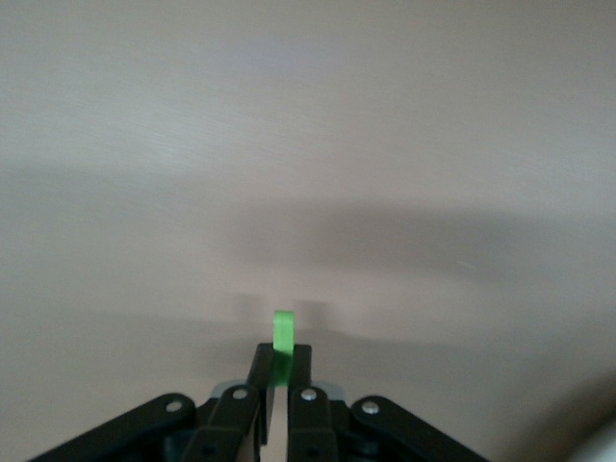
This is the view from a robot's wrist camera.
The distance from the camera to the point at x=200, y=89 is 17.1 centimeters.
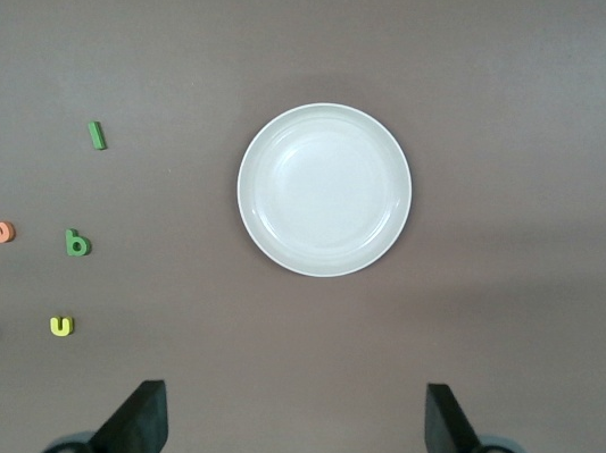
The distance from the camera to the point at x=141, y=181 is 53.6 centimeters.
